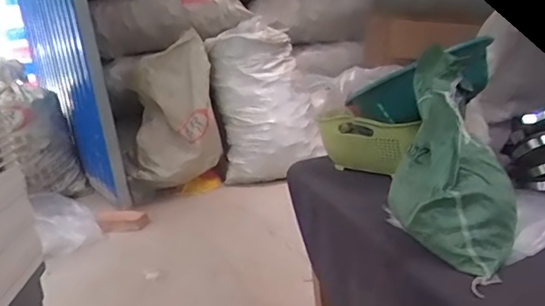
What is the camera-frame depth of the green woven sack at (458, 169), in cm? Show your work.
Opposite edges: (417, 63), (502, 264)
Real size across the line of sight ≈ 27.2 cm
Size in pixels = sqrt((502 - 417)^2 + (264 - 63)^2) = 218 px
Focal length ≈ 510 px
Distance from the camera = focal length * real size / size in pixels = 510 * 27.2 / 218 = 63.6 cm
